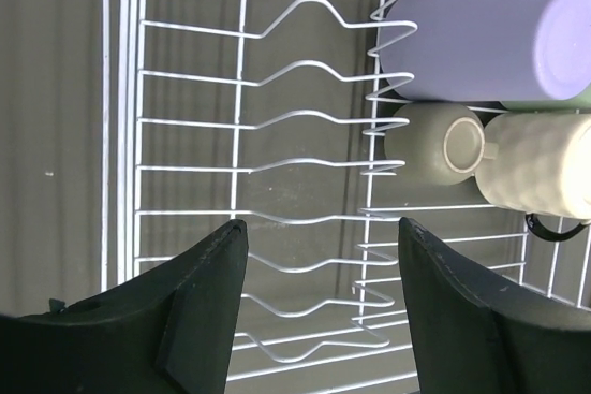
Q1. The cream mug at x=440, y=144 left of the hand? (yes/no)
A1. no

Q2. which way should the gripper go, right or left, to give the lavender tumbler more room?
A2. left

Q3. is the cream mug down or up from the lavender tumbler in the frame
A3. down

